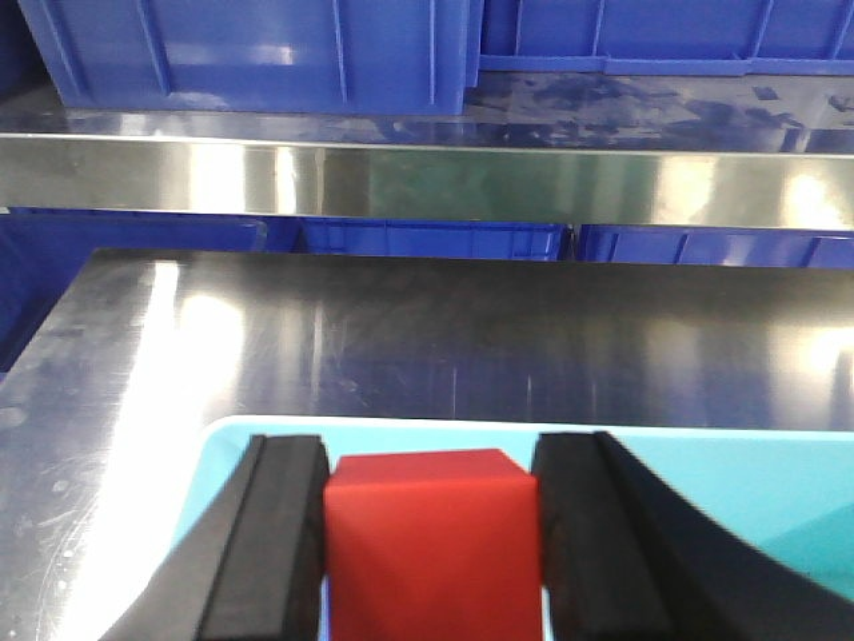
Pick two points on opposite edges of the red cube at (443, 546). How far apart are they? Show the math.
Actual size ≈ 3.1 cm
Edge pixels: (327, 550), (538, 544)
Size in pixels = √((538 − 327)² + (550 − 544)²) = 211 px
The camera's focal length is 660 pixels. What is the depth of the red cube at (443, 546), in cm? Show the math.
Depth = focal length × actual size / size in pixels = 660 × 3.1 / 211 = 9.7 cm
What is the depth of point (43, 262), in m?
1.03
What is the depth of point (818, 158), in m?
0.45
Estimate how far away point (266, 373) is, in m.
0.43
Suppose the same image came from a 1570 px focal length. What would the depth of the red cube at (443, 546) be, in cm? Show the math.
Depth = focal length × actual size / size in pixels = 1570 × 3.1 / 211 = 23.1 cm
